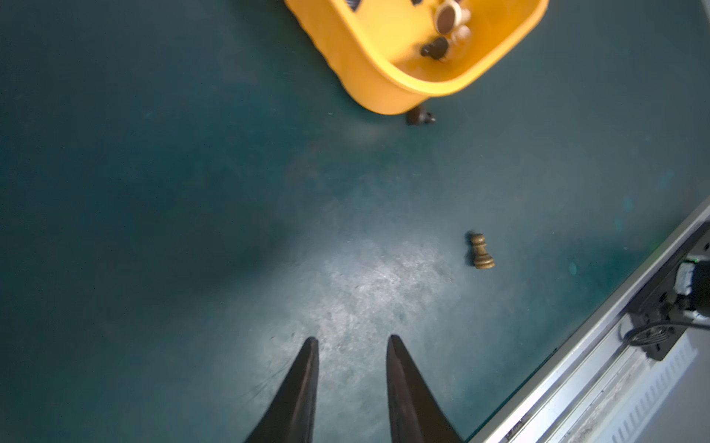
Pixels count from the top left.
In the image, to point at the shallow yellow plastic tub located at (x=368, y=42), up or down for the end effector? Answer in a sentence.
Answer:
In the wrist camera image, pointing straight at the shallow yellow plastic tub located at (x=368, y=42) requires the gripper to move up.
If I wanted my jaws lined up with the shallow yellow plastic tub located at (x=368, y=42), how far would I slide sideways? Answer in a sentence.
Answer:
With respect to the gripper tips, the lateral displacement of the shallow yellow plastic tub located at (x=368, y=42) is 0.8 cm to the right.
how far till the fingertips are even with the shallow yellow plastic tub located at (x=368, y=42)
Answer in a sentence.
Answer:
The forward distance from the fingertips along the tool axis to the shallow yellow plastic tub located at (x=368, y=42) is 8.7 cm.
